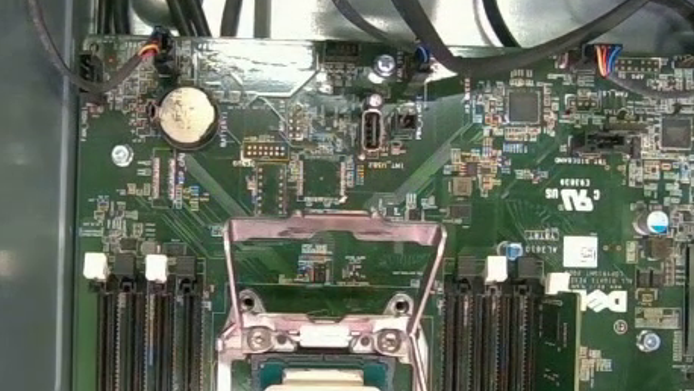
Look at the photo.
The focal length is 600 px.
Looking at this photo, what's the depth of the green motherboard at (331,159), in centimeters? about 22.1 centimeters
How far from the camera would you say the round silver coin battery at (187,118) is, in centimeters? about 21.3 centimeters
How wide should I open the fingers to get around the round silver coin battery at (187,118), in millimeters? about 21 millimeters
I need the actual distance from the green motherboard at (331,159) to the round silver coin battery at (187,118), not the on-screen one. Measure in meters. about 0.054 meters
